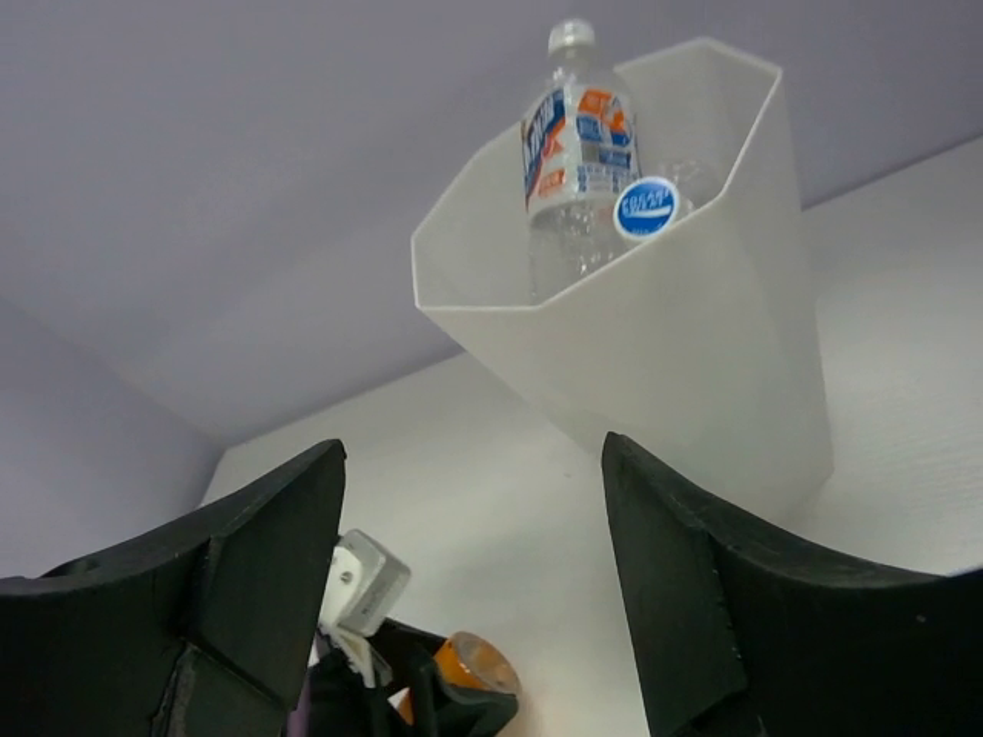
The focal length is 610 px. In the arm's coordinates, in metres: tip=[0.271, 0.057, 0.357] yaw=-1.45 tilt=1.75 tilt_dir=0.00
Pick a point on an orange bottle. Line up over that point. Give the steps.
Orange bottle: pixel (470, 670)
Going straight down, the gripper lands: below the image
Gap right in the image ≈ -0.169 m
Gap up in the image ≈ 0.090 m
Image right, in the arm's axes = (cos(yaw), sin(yaw)) = (cos(-1.45), sin(-1.45)) = (0.121, -0.993)
Image up, in the arm's axes = (-sin(yaw), cos(yaw)) = (0.993, 0.121)
Move = gap right * image right + gap up * image up = -0.169 * (0.121, -0.993) + 0.090 * (0.993, 0.121) = (0.069, 0.179) m
Target = tip + move = (0.271, 0.057) + (0.069, 0.179) = (0.340, 0.236) m
Length of the move = sqrt(0.069^2 + 0.179^2) = 0.192 m
Lined up before moving (within 0.02 m)? 0.192 >= 0.02, so no
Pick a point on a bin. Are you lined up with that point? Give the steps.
Bin: pixel (691, 353)
Going straight down, the gripper lands: below the image
Gap right in the image ≈ 0.048 m
Gap up in the image ≈ 0.131 m
Image right, in the arm's axes = (cos(yaw), sin(yaw)) = (cos(-1.45), sin(-1.45)) = (0.121, -0.993)
Image up, in the arm's axes = (-sin(yaw), cos(yaw)) = (0.993, 0.121)
Move = gap right * image right + gap up * image up = 0.048 * (0.121, -0.993) + 0.131 * (0.993, 0.121) = (0.136, -0.032) m
Target = tip + move = (0.271, 0.057) + (0.136, -0.032) = (0.407, 0.025) m
Length of the move = sqrt(0.136^2 + (-0.032)^2) = 0.140 m
Lined up (within 0.02 m)? 0.140 >= 0.02, so no
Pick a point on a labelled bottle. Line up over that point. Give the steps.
Labelled bottle: pixel (575, 142)
Going straight down, the gripper lands: below the image
Gap right in the image ≈ 0.044 m
Gap up in the image ≈ 0.254 m
Image right, in the arm's axes = (cos(yaw), sin(yaw)) = (cos(-1.45), sin(-1.45)) = (0.121, -0.993)
Image up, in the arm's axes = (-sin(yaw), cos(yaw)) = (0.993, 0.121)
Move = gap right * image right + gap up * image up = 0.044 * (0.121, -0.993) + 0.254 * (0.993, 0.121) = (0.258, -0.013) m
Target = tip + move = (0.271, 0.057) + (0.258, -0.013) = (0.529, 0.044) m
Length of the move = sqrt(0.258^2 + (-0.013)^2) = 0.258 m
Lined up before moving (within 0.02 m)? 0.258 >= 0.02, so no
